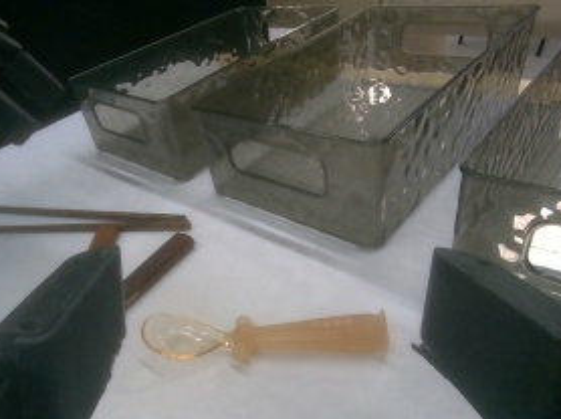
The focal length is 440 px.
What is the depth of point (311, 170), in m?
0.295
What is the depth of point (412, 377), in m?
0.210
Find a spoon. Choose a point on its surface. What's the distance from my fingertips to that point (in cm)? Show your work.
Where the fingertips would meet: pixel (267, 275), depth: about 11.2 cm
Spoon: pixel (178, 337), depth: about 25.5 cm
Ahead = object depth - fingertip depth = 25.5 - 11.2 = 14.3 cm
Right of the fingertips: about -4.0 cm
Down from the fingertips: about 4.7 cm
Total distance = sqrt(ahead^2 + right^2 + down^2) = sqrt(14.3^2 + (-4.0)^2 + 4.7^2) = 15.6 cm
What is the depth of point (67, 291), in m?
0.076
